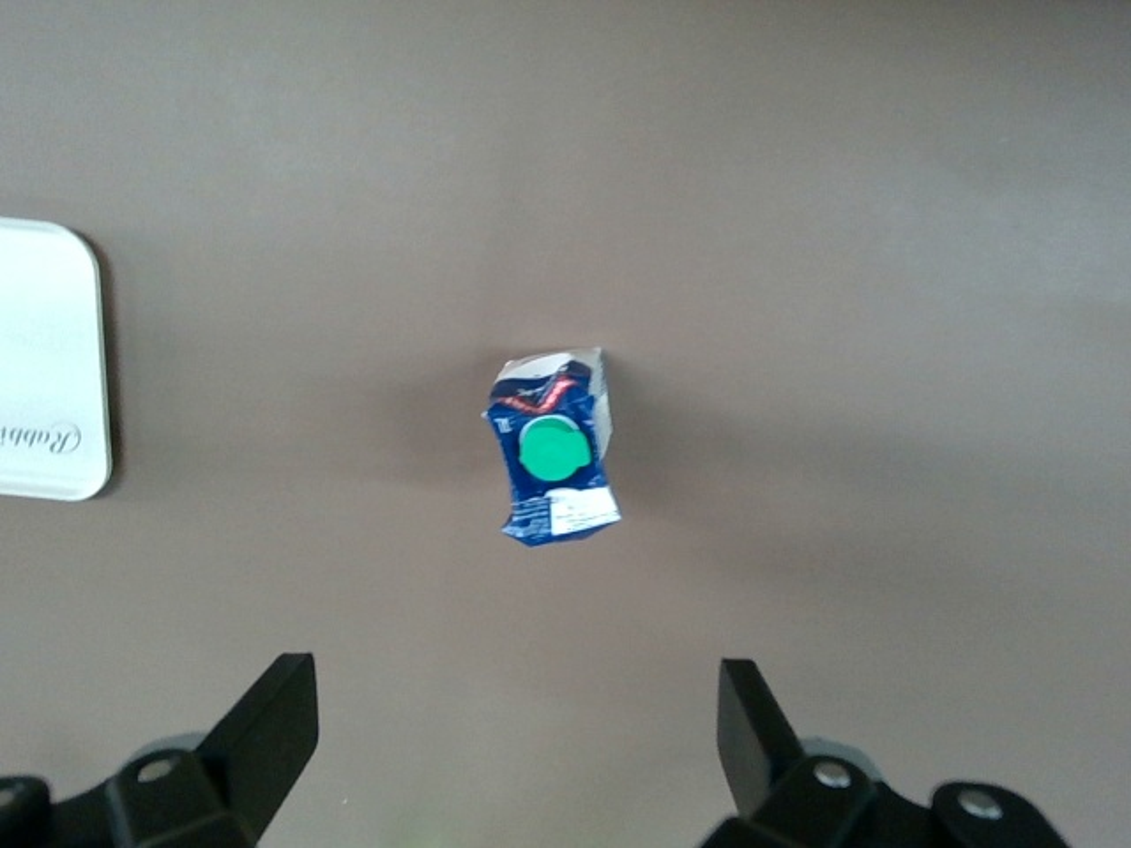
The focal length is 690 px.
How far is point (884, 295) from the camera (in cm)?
51.4
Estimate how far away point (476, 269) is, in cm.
51.8
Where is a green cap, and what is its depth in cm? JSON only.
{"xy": [552, 442], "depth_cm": 34.7}
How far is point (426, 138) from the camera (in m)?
0.496
